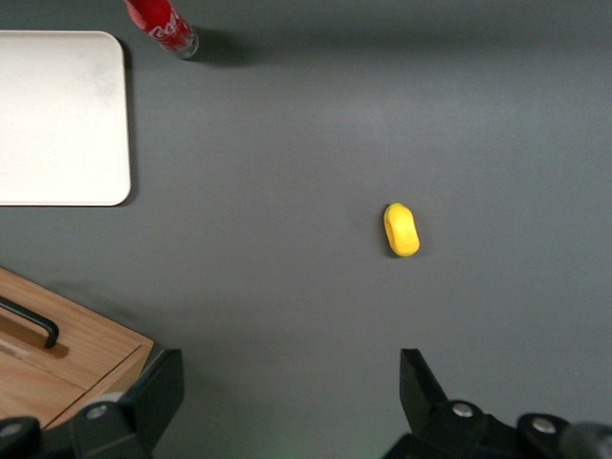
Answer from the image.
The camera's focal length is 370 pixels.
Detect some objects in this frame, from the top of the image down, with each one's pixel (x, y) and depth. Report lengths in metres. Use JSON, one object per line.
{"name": "red soda bottle", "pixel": [159, 19], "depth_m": 0.452}
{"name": "white tray", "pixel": [64, 135], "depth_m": 0.583}
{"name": "yellow computer mouse", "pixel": [401, 230], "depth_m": 0.544}
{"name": "wooden box", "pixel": [93, 355], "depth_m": 0.516}

